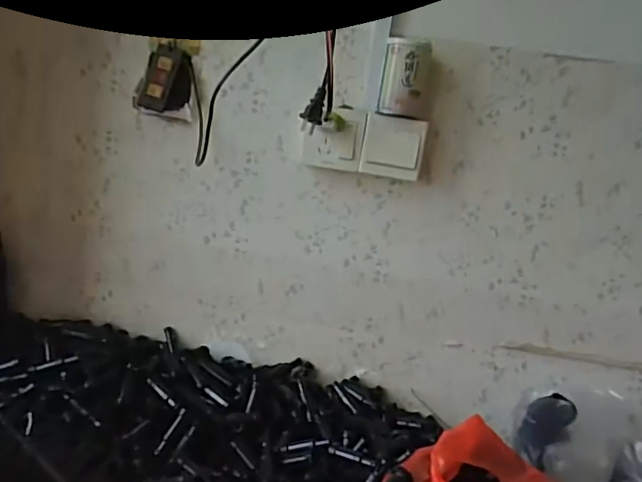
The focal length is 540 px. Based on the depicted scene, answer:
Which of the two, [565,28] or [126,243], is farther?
[126,243]

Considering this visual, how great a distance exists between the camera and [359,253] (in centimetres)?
83.2

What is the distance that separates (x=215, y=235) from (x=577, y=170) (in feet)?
1.821

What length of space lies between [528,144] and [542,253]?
164 mm

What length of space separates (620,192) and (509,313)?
23.8 centimetres

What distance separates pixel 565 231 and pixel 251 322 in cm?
50.2

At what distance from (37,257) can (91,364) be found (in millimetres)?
225

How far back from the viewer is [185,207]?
0.846m

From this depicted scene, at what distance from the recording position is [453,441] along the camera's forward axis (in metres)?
0.611

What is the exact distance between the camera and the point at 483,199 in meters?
0.804

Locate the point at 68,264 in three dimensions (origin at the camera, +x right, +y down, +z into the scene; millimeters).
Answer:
(-406, 38, 863)

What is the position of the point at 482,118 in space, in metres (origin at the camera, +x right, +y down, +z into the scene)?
(0.234, -0.178, 0.781)

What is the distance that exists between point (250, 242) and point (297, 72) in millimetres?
269

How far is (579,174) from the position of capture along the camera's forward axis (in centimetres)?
78.7

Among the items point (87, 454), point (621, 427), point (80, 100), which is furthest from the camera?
point (80, 100)

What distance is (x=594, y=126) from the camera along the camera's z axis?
776 mm

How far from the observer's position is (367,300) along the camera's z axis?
0.843m

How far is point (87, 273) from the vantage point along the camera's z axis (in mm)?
867

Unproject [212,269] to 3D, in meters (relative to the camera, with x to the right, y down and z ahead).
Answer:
(-0.173, 0.045, 0.856)

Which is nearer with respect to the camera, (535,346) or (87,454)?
(87,454)

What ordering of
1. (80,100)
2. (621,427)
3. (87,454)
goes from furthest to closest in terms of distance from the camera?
(80,100) → (621,427) → (87,454)

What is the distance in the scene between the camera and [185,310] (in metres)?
0.869

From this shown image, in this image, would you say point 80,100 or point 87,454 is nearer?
point 87,454
